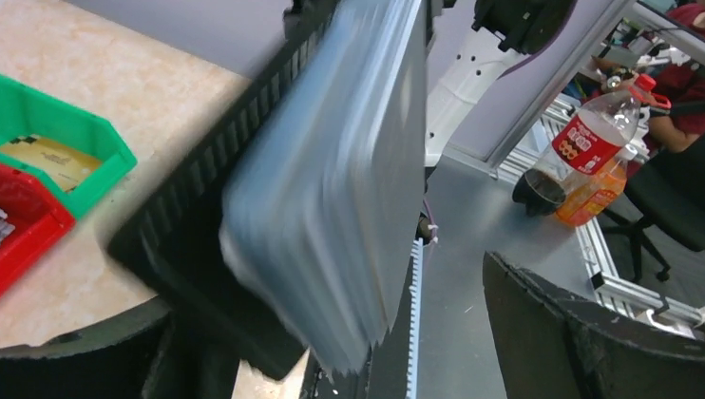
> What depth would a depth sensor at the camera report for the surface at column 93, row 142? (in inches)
approx. 22.0 in
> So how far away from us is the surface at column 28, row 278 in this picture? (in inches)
approx. 17.8 in
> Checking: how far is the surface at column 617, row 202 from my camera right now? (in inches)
approx. 104.0 in
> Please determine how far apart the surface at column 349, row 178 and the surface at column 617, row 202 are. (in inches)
approx. 122.9 in
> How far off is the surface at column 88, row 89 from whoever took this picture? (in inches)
approx. 26.5 in
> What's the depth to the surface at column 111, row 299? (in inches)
approx. 18.4 in
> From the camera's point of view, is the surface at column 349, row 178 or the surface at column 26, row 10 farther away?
the surface at column 26, row 10
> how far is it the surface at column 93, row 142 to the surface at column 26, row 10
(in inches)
approx. 15.5 in
